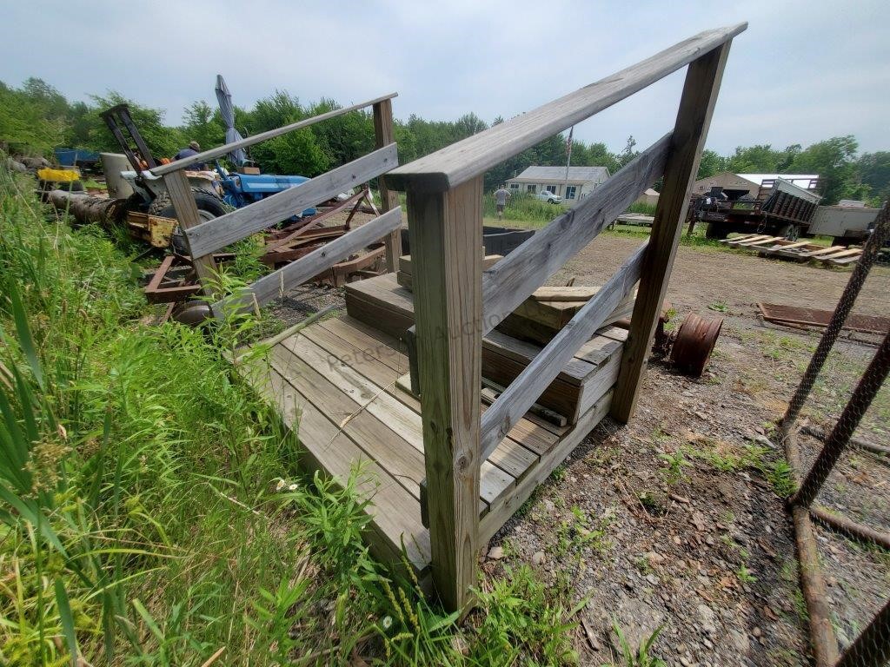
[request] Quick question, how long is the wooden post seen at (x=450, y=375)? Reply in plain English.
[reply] I'd say 0.9 metres.
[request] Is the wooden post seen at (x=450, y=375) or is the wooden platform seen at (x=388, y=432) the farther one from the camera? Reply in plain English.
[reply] It would be the wooden platform.
